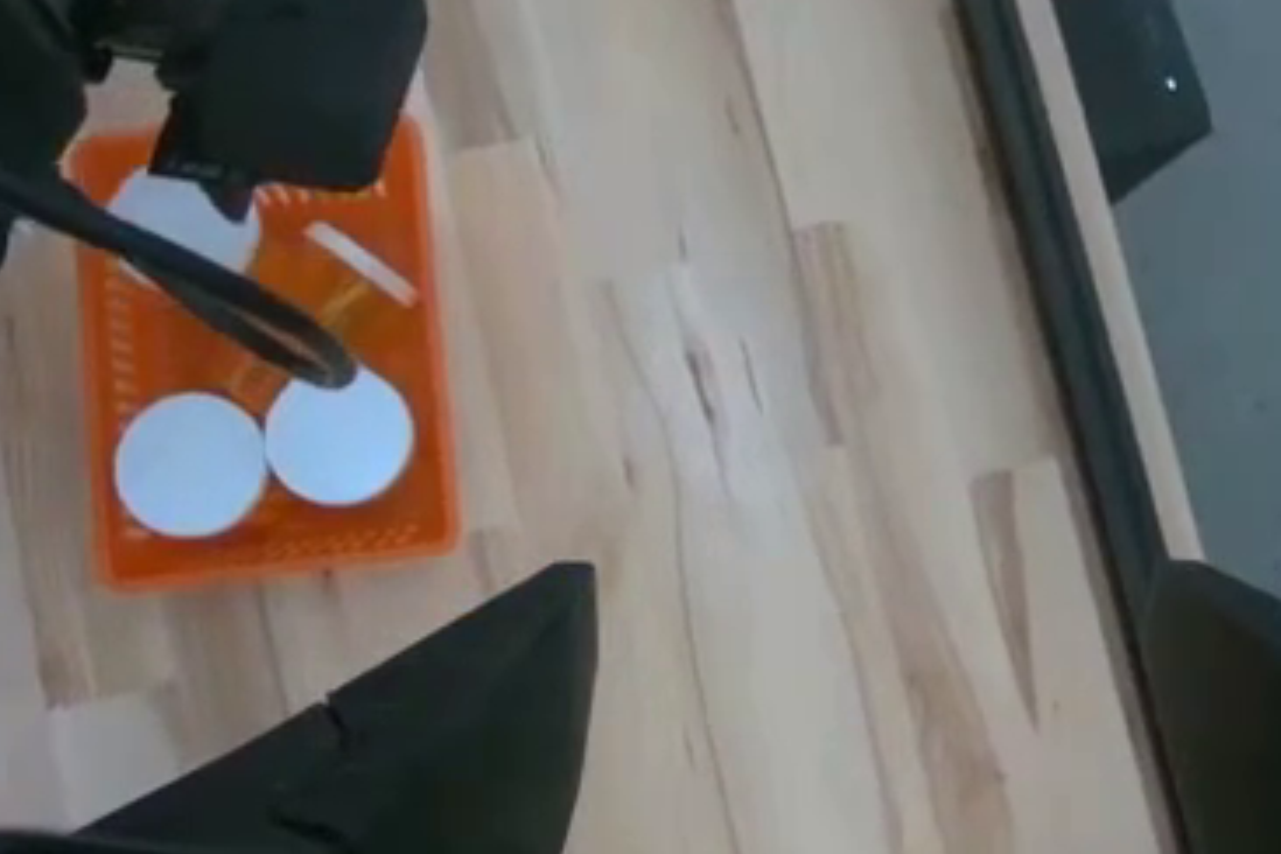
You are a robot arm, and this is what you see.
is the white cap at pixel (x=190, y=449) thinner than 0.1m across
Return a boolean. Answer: True
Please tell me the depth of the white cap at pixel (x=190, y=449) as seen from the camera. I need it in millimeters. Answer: About 357mm from the camera.
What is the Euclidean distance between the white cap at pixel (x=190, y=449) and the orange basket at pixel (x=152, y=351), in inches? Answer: It's about 2.5in.
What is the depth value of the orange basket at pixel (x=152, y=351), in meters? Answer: I'd estimate 0.399m.
